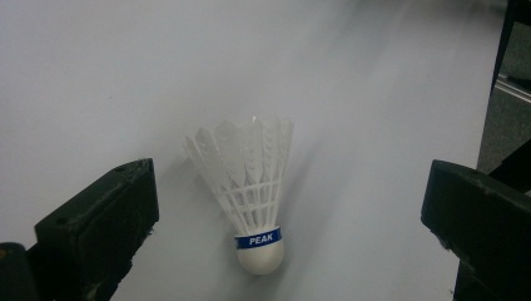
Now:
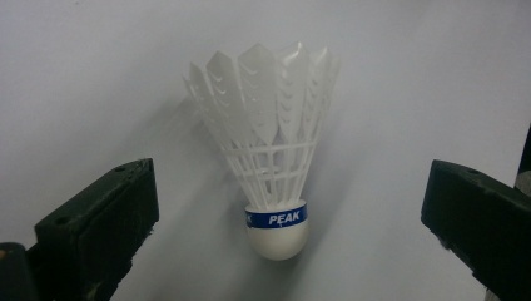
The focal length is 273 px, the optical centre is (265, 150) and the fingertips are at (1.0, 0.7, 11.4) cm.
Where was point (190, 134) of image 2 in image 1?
[192, 184]
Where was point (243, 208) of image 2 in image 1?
[233, 236]
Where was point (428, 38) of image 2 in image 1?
[380, 87]
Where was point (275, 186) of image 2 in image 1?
[252, 215]
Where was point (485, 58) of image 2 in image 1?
[431, 97]
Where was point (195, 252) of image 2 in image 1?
[198, 275]
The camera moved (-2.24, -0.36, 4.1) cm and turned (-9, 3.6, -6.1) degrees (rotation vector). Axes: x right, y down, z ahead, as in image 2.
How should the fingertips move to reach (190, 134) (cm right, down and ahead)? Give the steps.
Same point in image 1: (192, 184)
Lens distortion: small
With the camera's turn undone = (192, 184) rotated by (9, -3.6, 6.1) degrees = (173, 132)
Disparity in x = 173 - 190 = -17 px
Pixels from centre = 173 - 265 = -92 px
Depth = (focal length * move right - pixels from centre * move ahead) / disparity = (273 * (-2.24) - (-92) * 4.1) / (-17) = (-611.52 - (-377.2)) / (-17) = -234.32 / (-17) = 13.8 cm
Right of the camera = (x - centre x) * depth / focal length = (190 - 265) * 13.8 / 273 = -3.8 cm
Down from the camera = (y - centre y) * depth / focal length = (134 - 150) * 13.8 / 273 = -0.8 cm
Offset = (right, down, depth) - fingertips = (-3.8, -0.8, 13.8) - (1.0, 0.7, 11.4) = (-4.8, -1.5, 2.4) cm
Between the fingers? no
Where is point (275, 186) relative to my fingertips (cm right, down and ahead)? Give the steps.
Same point in image 1: (252, 215)
Lens distortion: small
With the camera's turn undone = (252, 215) rotated by (9, -3.6, 6.1) degrees = (231, 169)
Disparity in x = 231 - 275 = -44 px
Pixels from centre = 231 - 265 = -34 px
Depth = (focal length * move right - pixels from centre * move ahead) / disparity = (273 * (-2.24) - (-34) * 4.1) / (-44) = (-611.52 - (-139.4)) / (-44) = -472.12 / (-44) = 10.7 cm
Right of the camera = (x - centre x) * depth / focal length = (275 - 265) * 10.7 / 273 = 0.4 cm
Down from the camera = (y - centre y) * depth / focal length = (186 - 150) * 10.7 / 273 = 1.4 cm
Offset = (right, down, depth) - fingertips = (0.4, 1.4, 10.7) - (1.0, 0.7, 11.4) = (-0.6, 0.7, -0.7) cm
Between the fingers? yes
